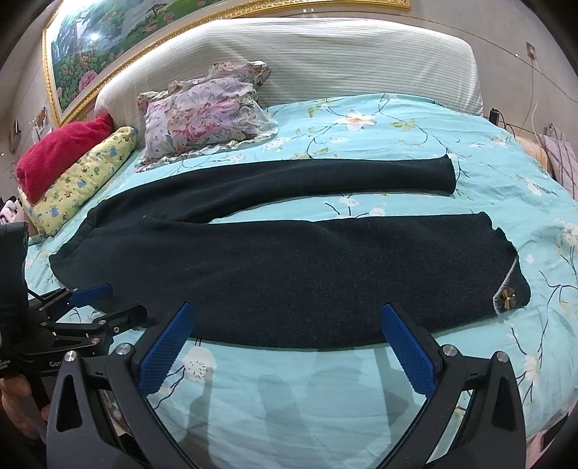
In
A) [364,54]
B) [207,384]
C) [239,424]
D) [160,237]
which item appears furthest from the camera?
[364,54]

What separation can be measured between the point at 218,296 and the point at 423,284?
0.16 metres

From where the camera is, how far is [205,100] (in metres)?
0.47

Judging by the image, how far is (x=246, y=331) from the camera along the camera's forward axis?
0.494 ft

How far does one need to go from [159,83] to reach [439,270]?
2.674ft

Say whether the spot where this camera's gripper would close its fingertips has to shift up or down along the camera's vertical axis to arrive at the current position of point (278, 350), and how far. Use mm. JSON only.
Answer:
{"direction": "down", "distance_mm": 40}

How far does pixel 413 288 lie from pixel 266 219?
0.567ft

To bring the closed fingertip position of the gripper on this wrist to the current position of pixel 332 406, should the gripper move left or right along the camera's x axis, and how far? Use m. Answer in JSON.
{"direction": "right", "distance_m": 0.026}

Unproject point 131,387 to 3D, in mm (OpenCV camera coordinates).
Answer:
(-48, 46, 44)

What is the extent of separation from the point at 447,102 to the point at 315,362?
756mm

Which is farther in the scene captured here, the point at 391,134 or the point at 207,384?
the point at 391,134

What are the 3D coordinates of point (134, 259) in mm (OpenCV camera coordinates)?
(-201, 30, 243)

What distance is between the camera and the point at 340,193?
0.26 metres

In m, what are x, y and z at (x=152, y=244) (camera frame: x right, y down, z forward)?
(-0.180, 0.010, 0.258)

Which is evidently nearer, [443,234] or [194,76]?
[443,234]

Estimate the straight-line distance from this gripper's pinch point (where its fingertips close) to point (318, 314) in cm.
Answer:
3.2

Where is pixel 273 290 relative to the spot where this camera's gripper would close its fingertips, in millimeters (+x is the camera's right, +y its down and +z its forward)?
(-12, 5, 41)

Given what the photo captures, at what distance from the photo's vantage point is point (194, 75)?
1.563 ft

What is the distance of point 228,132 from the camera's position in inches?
19.31

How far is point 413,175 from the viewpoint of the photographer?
0.748 ft

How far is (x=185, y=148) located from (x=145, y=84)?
1.094ft

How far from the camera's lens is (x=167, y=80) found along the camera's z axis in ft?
1.59

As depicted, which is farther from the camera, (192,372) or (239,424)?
(192,372)

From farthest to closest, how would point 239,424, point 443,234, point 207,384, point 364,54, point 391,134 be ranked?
point 364,54 > point 391,134 > point 443,234 > point 207,384 > point 239,424

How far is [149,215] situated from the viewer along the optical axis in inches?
12.58

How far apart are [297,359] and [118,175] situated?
0.80 m

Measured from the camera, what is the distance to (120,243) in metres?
0.28
